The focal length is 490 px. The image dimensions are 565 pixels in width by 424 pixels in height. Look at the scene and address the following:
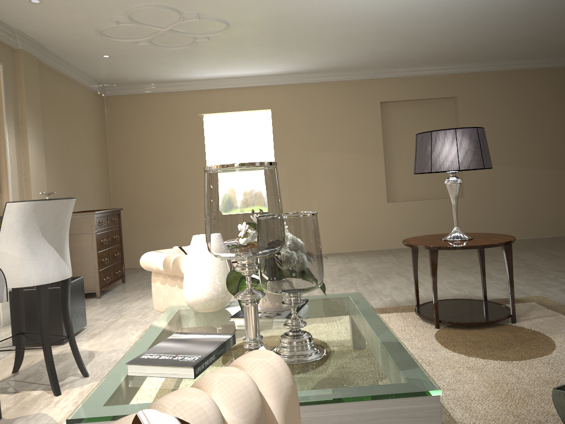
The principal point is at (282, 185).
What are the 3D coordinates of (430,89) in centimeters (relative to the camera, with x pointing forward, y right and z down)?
(645, 196, -127)

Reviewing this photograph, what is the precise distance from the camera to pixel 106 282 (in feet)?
15.6

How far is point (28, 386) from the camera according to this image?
247cm

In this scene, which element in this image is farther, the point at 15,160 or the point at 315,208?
the point at 315,208

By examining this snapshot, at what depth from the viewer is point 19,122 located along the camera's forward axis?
165 inches

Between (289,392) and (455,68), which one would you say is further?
(455,68)

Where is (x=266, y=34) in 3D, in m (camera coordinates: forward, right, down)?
(4.65, -0.15, -1.44)

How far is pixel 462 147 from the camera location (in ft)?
9.44

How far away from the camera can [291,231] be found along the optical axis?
5.44 ft

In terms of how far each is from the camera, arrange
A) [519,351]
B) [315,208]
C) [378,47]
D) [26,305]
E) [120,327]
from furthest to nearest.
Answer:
[315,208] → [378,47] → [120,327] → [26,305] → [519,351]

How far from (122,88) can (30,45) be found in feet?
6.64

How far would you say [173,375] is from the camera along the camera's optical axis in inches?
63.7

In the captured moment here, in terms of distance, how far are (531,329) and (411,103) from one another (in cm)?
431

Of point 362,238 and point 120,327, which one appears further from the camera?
point 362,238

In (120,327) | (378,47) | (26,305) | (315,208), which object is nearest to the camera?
(26,305)

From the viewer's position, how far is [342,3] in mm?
3973

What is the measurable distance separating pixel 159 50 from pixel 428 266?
138 inches

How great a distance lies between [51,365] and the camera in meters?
2.35

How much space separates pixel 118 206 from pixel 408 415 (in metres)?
5.60

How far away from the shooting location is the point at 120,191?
251 inches

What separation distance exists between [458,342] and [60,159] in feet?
13.4

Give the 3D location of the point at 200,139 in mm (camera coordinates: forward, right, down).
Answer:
(6406, -1074, -601)

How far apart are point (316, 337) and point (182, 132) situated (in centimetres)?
313
